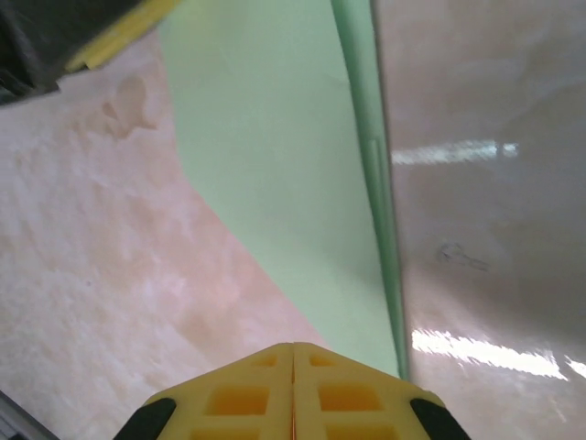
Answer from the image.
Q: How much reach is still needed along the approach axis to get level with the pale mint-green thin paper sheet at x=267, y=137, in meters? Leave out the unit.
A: 0.06
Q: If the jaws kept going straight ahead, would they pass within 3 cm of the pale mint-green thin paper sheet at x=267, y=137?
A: No.
